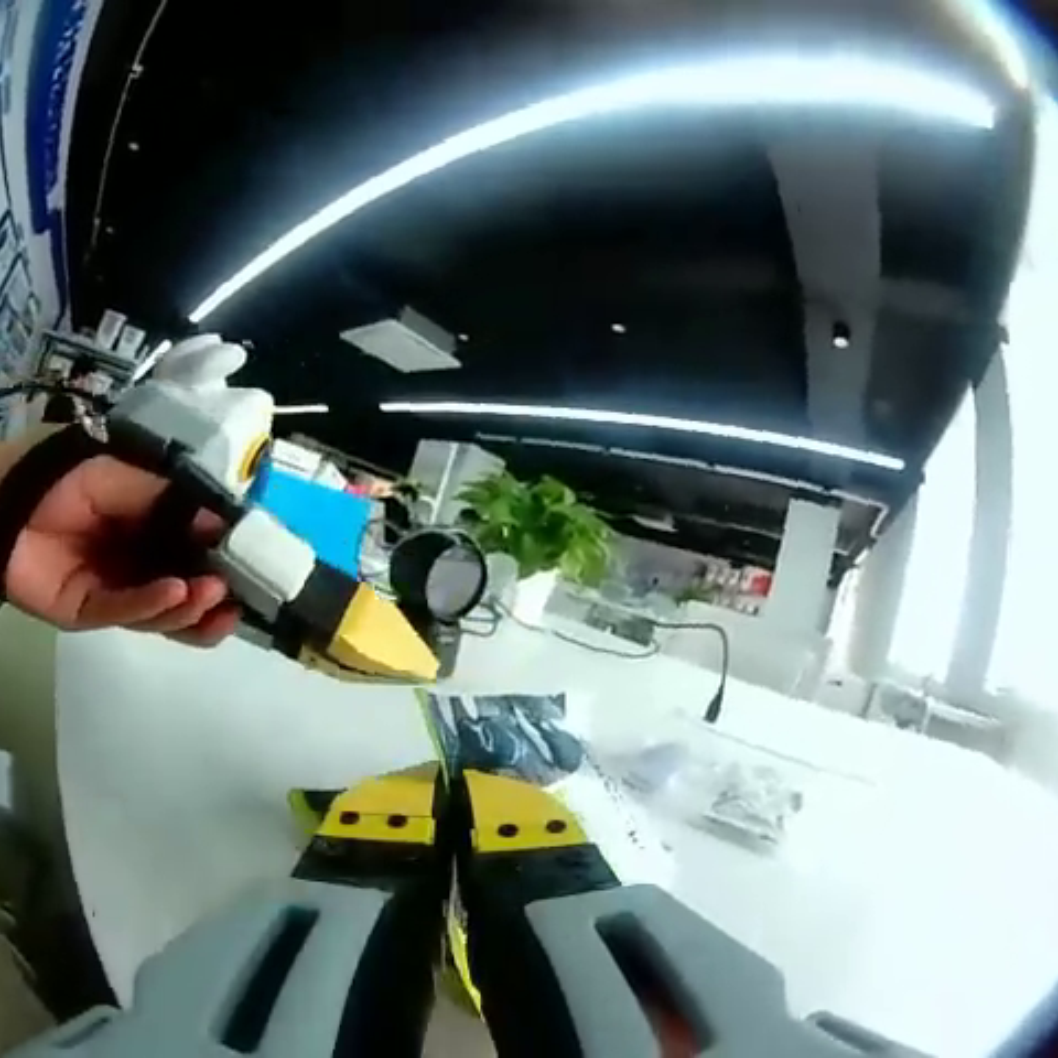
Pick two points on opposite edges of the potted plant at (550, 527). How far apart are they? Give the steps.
Physical span ≈ 20.2 cm
Endpoints: (502, 552), (589, 508)
Span in the image = √((589 - 502)² + (552 - 508)²) = 97 px
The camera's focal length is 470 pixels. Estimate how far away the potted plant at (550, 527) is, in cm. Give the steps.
Depth = focal length · physical span / span in the image = 470 · 20.2 / 97 = 97.9 cm
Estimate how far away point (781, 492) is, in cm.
442.5
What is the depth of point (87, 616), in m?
0.143
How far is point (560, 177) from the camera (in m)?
1.860
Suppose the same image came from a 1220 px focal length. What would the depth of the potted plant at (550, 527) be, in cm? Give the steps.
Depth = focal length · physical span / span in the image = 1220 · 20.2 / 97 = 254.1 cm
